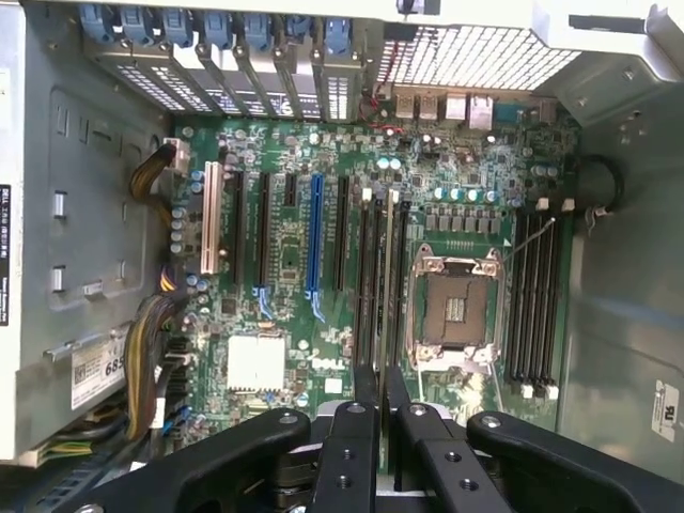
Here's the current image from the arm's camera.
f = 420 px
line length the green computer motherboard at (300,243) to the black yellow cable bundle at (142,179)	12.3 centimeters
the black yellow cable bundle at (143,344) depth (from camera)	25.3 centimeters
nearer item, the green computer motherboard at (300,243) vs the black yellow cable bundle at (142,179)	the black yellow cable bundle
